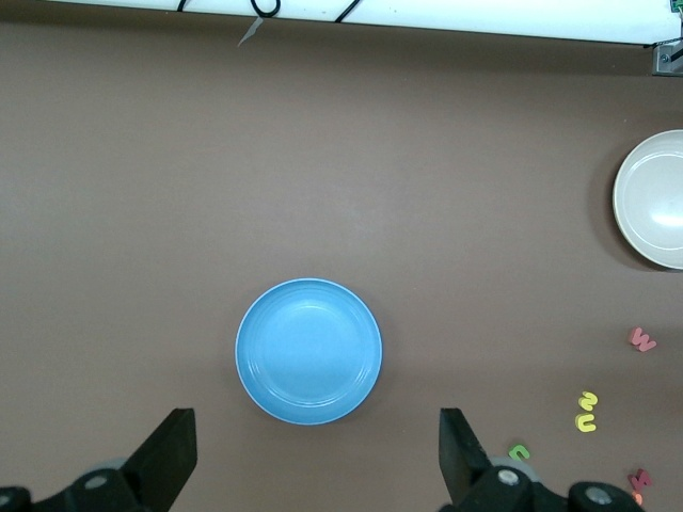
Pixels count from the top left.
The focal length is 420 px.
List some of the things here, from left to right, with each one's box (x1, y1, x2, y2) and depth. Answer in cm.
1. blue plate: [236, 278, 382, 425], 57.4 cm
2. white plate: [614, 130, 683, 269], 58.6 cm

